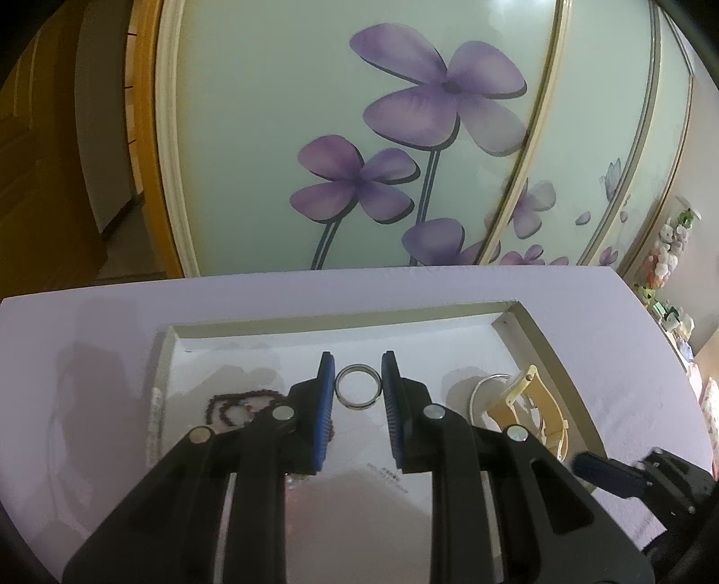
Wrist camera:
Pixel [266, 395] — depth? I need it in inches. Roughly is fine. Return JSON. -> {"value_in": 6}
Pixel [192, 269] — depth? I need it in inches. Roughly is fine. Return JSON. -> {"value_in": 22}
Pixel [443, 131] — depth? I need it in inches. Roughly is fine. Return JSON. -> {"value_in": 19}
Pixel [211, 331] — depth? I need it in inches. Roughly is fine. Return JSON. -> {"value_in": 7}
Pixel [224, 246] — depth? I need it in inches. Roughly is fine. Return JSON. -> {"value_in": 22}
